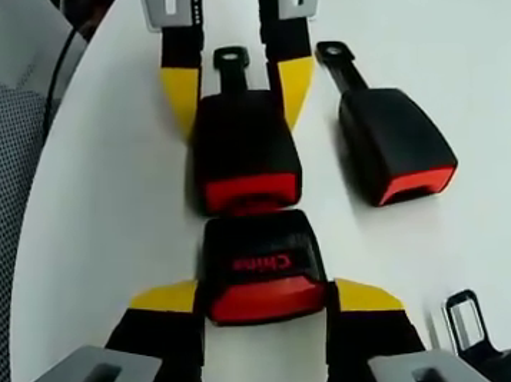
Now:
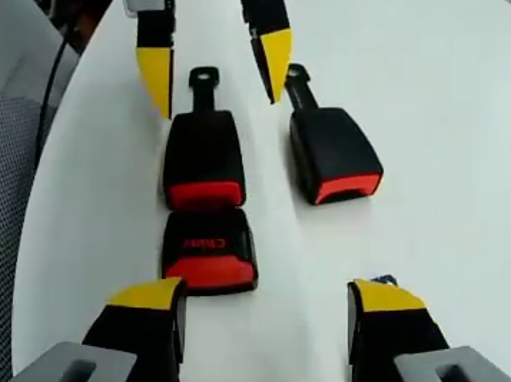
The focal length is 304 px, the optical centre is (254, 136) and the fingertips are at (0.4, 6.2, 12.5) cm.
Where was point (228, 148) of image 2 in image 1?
[271, 134]
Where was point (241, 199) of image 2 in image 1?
[295, 196]
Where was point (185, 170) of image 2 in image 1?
[221, 163]
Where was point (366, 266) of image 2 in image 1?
[440, 278]
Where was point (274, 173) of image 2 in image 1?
[322, 167]
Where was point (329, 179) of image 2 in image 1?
[399, 175]
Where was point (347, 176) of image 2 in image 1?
[418, 171]
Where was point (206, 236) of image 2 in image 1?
[264, 254]
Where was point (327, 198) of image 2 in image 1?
[392, 197]
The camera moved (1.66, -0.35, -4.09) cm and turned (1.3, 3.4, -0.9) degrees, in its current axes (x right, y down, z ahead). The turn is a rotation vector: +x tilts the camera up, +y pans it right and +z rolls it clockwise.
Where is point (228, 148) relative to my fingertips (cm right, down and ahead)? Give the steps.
In image 1: (271, 134)
Lens distortion: small
With the camera's turn undone = (271, 134) rotated by (-1.3, -3.4, 0.9) degrees = (253, 141)
Parallax in x = 253 - 228 = 25 px
Pixels from centre = 253 - 254 = -1 px
Depth = (focal length * move right - pixels from centre * move ahead) / parallax = (304 * 1.66 - (-1) * (-4.09)) / 25 = (504.64 - 4.09) / 25 = 500.55 / 25 = 20.0 cm
Right of the camera = (x - centre x) * depth / focal length = (228 - 254) * 20.0 / 304 = -1.7 cm
Down from the camera = (y - centre y) * depth / focal length = (148 - 136) * 20.0 / 304 = 0.8 cm
From the fingertips = (right, down, depth) - fingertips = (-1.7, 0.8, 20.0) - (0.4, 6.2, 12.5) = (-2.1, -5.4, 7.5) cm
Would the fingertips close on that exact spot? no
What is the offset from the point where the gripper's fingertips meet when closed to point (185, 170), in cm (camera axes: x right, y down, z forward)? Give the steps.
In image 1: (221, 163)
Lens distortion: small
With the camera's turn undone = (221, 163) rotated by (-1.3, -3.4, 0.9) degrees = (202, 170)
Parallax in x = 202 - 185 = 17 px
Pixels from centre = 202 - 254 = -52 px
Depth = (focal length * move right - pixels from centre * move ahead) / parallax = (304 * 1.66 - (-52) * (-4.09)) / 17 = (504.64 - 212.68) / 17 = 291.96 / 17 = 17.2 cm
Right of the camera = (x - centre x) * depth / focal length = (185 - 254) * 17.2 / 304 = -3.9 cm
Down from the camera = (y - centre y) * depth / focal length = (170 - 136) * 17.2 / 304 = 1.9 cm
From the fingertips = (right, down, depth) - fingertips = (-3.9, 1.9, 17.2) - (0.4, 6.2, 12.5) = (-4.3, -4.3, 4.7) cm
Would the fingertips close on that exact spot? no
